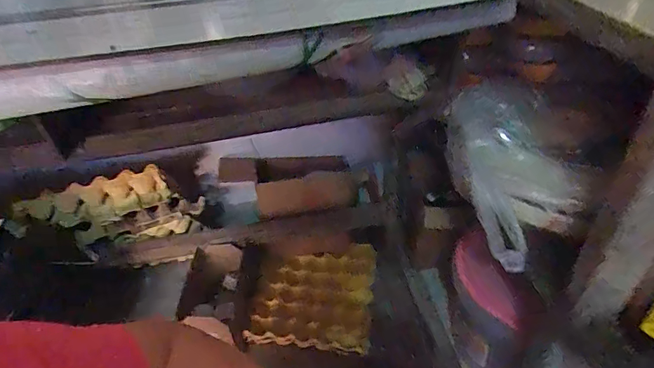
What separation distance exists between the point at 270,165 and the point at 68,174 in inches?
19.35

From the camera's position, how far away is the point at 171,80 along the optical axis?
457 mm

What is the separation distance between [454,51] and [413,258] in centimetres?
60.7

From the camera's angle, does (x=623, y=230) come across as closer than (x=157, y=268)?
Yes

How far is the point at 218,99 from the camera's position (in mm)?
551

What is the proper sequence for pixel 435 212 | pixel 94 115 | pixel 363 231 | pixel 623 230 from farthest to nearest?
pixel 363 231 → pixel 435 212 → pixel 94 115 → pixel 623 230

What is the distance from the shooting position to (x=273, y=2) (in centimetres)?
56.1

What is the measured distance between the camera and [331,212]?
1.07 m

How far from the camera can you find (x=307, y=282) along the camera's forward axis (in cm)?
102.3

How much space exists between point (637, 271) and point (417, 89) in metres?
0.35

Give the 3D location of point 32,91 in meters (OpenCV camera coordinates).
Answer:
(-0.308, -0.097, 0.436)

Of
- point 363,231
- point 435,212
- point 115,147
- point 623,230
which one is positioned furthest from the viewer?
point 363,231

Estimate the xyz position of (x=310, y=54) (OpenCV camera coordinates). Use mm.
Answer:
(-19, -149, 480)

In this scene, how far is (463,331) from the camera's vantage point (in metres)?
0.85

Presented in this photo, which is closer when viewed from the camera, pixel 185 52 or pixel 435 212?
pixel 185 52

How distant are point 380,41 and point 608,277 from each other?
1.207 ft

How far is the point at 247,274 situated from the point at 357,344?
305 millimetres

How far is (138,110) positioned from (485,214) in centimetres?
49.7

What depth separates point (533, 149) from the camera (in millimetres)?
573

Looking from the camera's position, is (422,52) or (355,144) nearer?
(422,52)

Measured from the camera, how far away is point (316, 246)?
1.06 metres

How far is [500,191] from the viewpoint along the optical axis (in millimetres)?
581

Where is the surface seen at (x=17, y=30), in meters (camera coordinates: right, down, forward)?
(-0.391, -0.195, 0.527)
